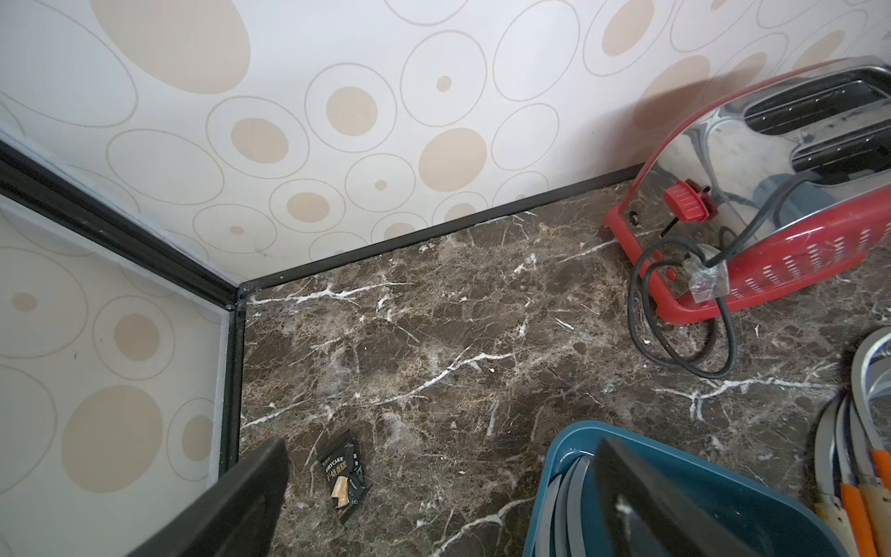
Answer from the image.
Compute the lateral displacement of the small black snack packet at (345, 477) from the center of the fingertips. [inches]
4.5 in left
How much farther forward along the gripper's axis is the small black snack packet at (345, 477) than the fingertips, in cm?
16.8 cm
